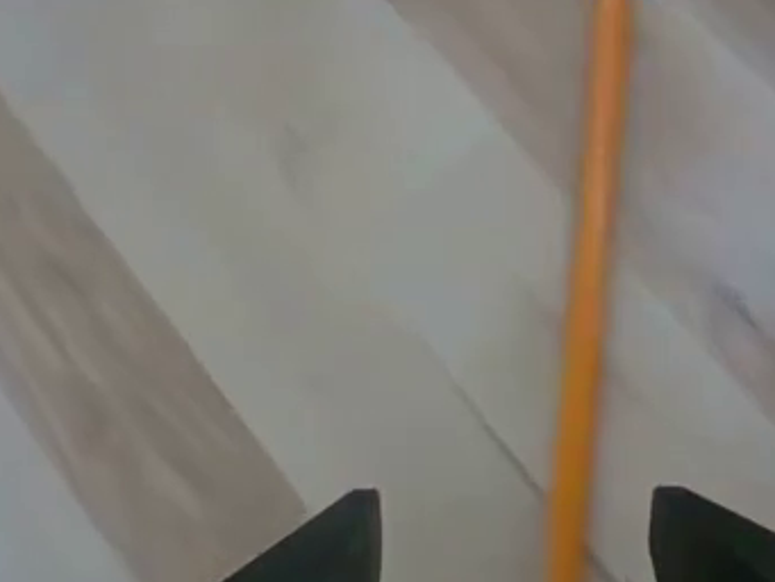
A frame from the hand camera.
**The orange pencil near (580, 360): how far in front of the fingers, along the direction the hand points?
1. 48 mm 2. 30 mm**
1.

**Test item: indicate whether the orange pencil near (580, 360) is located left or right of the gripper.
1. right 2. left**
1.

